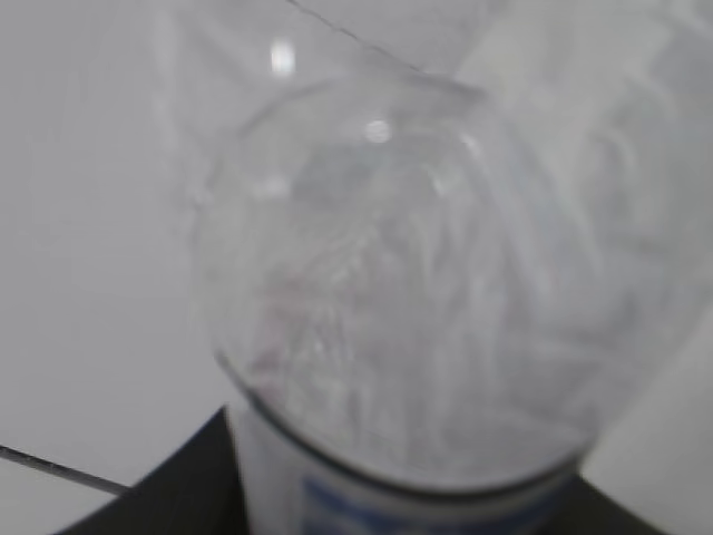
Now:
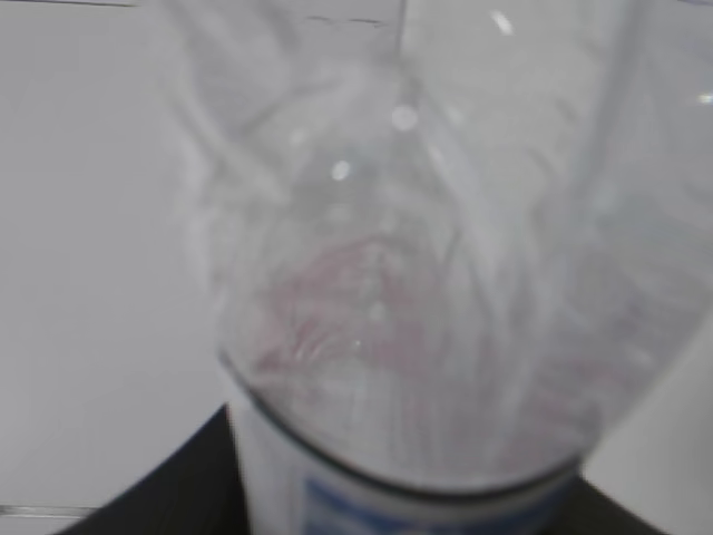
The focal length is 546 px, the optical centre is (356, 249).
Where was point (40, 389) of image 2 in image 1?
out of view
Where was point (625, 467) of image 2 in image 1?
out of view
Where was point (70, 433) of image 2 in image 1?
out of view
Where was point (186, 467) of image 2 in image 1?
on the gripper
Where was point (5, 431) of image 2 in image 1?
out of view
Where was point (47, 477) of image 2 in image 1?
out of view
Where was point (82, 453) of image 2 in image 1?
out of view
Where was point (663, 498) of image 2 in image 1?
out of view
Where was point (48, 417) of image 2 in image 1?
out of view
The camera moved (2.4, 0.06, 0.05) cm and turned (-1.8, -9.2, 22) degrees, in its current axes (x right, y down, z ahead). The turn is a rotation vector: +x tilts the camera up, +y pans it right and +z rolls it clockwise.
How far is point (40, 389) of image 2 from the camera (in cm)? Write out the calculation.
Match in image 1: out of view, so can't triangulate
Depth ≈ 34.5 cm
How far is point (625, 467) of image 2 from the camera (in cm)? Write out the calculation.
Match in image 1: out of view, so can't triangulate
Depth ≈ 30.1 cm
